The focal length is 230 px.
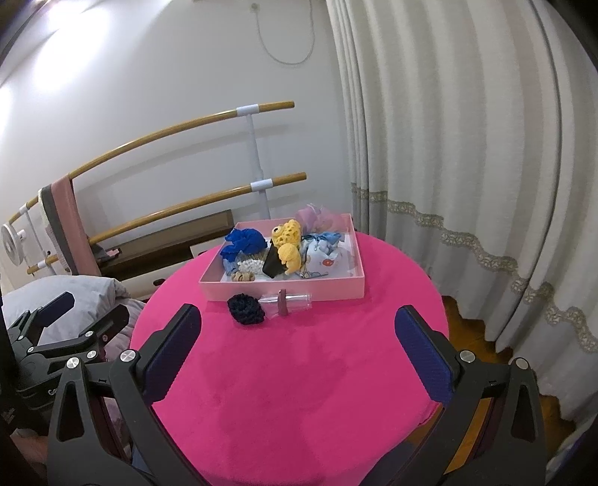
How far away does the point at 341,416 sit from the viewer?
7.78 inches

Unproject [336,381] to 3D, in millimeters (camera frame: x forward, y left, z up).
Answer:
(238, -48, -169)

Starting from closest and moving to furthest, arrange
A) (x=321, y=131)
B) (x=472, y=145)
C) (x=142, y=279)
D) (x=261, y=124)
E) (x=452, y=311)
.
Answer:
1. (x=472, y=145)
2. (x=452, y=311)
3. (x=142, y=279)
4. (x=261, y=124)
5. (x=321, y=131)

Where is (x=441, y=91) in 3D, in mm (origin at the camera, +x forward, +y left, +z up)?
(730, -660, 686)

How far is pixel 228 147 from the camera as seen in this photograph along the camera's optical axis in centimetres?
146.0

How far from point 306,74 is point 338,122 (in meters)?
0.459

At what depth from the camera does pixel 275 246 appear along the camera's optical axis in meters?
0.406

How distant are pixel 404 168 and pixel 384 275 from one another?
103.5 centimetres

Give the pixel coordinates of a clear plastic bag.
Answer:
(288, 299)

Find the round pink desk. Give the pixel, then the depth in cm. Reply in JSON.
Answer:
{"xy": [299, 374], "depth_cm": 25.6}

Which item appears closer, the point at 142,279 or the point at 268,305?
the point at 268,305

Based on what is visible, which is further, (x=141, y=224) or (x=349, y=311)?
(x=141, y=224)

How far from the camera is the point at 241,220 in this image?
5.674 ft

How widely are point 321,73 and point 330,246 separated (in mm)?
1599

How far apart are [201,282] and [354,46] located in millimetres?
1504

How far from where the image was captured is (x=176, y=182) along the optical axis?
1.436m

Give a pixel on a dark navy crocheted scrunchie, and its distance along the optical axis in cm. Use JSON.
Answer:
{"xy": [245, 310], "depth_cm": 33.9}

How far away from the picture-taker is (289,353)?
0.941 feet

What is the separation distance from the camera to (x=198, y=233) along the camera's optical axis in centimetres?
138.0

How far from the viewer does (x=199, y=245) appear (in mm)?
1358
